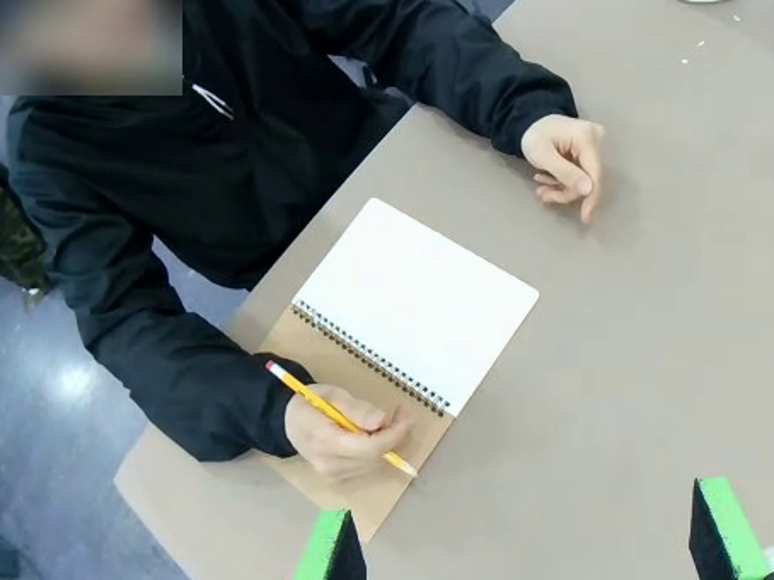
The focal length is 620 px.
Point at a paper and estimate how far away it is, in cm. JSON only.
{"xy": [413, 295], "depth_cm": 59.1}
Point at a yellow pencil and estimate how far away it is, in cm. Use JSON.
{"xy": [277, 369], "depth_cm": 52.7}
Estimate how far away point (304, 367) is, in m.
0.574
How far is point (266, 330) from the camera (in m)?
0.610
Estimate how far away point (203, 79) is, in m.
0.543
